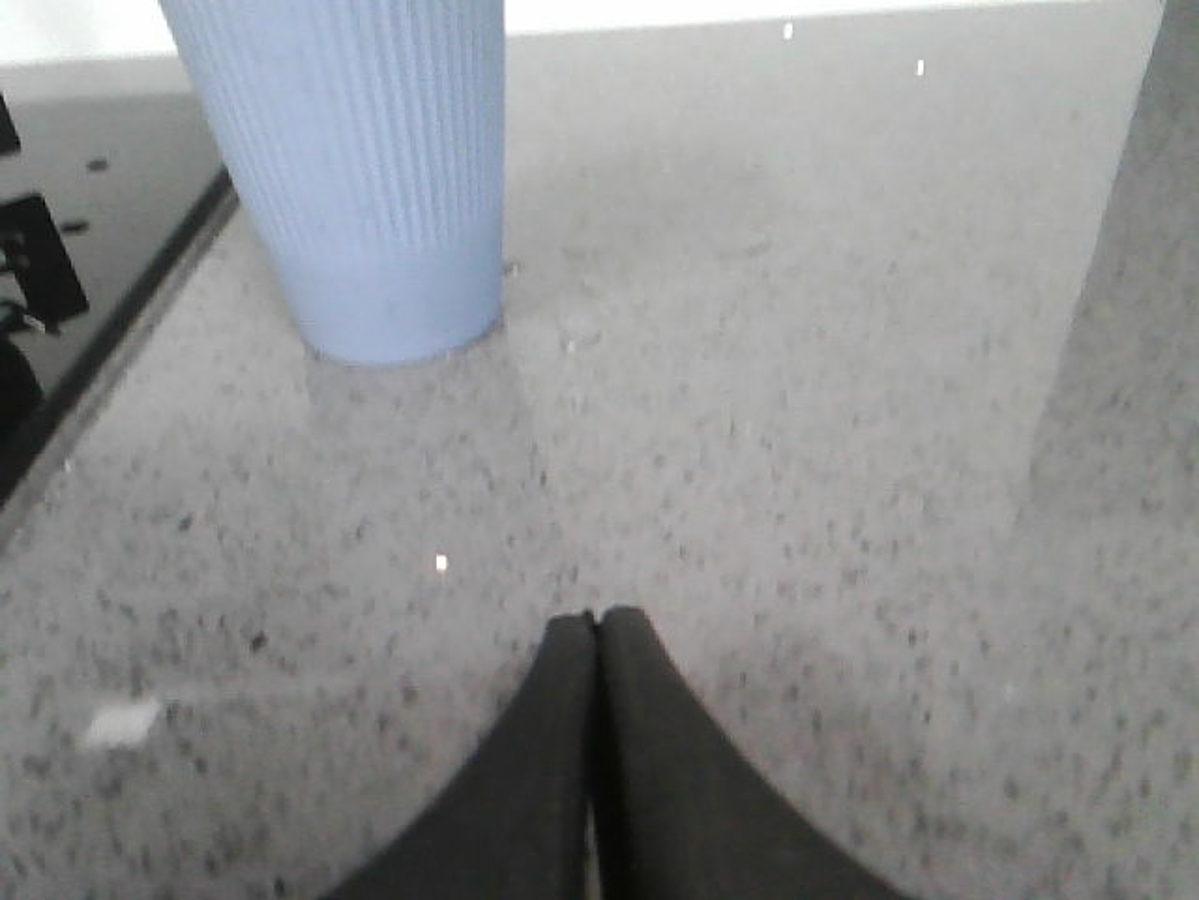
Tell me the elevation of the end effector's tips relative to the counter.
1.3in.

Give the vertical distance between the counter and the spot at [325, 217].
1.7in.

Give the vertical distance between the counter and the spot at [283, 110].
2.7in.

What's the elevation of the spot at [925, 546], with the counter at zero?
0.0in.

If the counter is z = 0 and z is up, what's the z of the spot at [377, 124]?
2.6in.

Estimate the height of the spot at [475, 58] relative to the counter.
2.9in.

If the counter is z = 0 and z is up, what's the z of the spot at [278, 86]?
2.9in.

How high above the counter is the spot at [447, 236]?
1.4in.

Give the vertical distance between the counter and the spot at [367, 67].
3.0in.

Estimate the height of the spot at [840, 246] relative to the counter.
0.0in.

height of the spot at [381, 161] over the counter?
2.2in.

